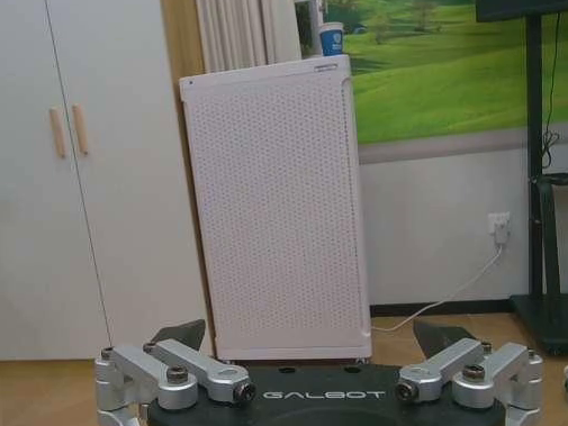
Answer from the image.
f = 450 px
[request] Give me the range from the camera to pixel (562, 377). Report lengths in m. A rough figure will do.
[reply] 1.36
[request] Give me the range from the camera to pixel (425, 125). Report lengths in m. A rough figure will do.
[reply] 1.81
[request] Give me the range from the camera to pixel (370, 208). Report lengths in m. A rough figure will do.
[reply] 1.89
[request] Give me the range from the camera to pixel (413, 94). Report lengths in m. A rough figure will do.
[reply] 1.79
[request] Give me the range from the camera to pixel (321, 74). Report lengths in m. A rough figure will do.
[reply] 1.38
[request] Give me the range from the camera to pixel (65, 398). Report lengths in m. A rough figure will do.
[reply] 1.55
